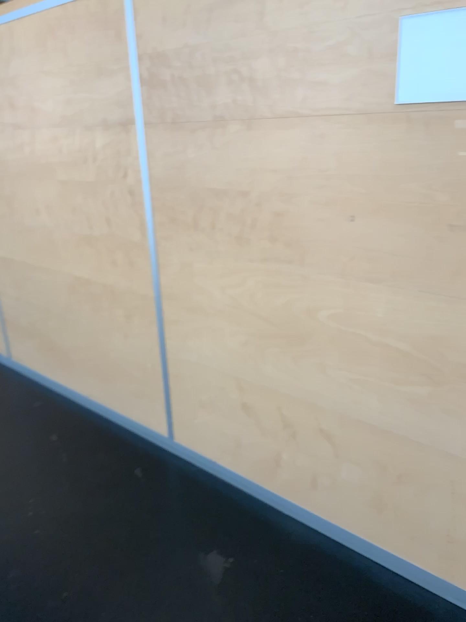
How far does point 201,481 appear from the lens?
2.38 meters

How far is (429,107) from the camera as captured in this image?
1328mm

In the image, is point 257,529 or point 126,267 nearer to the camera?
point 257,529

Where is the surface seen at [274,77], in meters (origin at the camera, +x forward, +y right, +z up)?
(1.60, 0.13, 0.69)

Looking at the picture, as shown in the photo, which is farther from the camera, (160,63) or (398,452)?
(160,63)

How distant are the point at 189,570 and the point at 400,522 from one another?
30.7 inches

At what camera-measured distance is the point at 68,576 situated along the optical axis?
75.4 inches

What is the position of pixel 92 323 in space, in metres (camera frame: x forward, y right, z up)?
(2.66, -0.71, -0.10)

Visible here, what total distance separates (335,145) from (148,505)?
5.42ft

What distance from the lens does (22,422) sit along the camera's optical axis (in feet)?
9.59

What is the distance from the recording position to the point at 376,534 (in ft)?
6.14

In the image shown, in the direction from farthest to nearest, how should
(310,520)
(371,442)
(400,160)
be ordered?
(310,520) → (371,442) → (400,160)

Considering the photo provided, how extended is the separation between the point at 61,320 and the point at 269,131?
171cm

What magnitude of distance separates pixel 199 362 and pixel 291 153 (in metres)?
0.98

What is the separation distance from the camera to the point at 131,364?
255 centimetres

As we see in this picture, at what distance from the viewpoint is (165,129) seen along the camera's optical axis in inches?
76.7

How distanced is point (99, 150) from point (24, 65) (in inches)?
24.8

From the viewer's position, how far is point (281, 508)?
7.01 feet

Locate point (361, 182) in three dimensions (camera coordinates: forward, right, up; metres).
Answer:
(1.52, 0.38, 0.36)

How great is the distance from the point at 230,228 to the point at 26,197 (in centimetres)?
136

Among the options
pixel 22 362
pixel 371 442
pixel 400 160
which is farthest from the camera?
pixel 22 362

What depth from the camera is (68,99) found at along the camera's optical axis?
227 centimetres

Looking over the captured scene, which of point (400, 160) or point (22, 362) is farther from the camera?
point (22, 362)
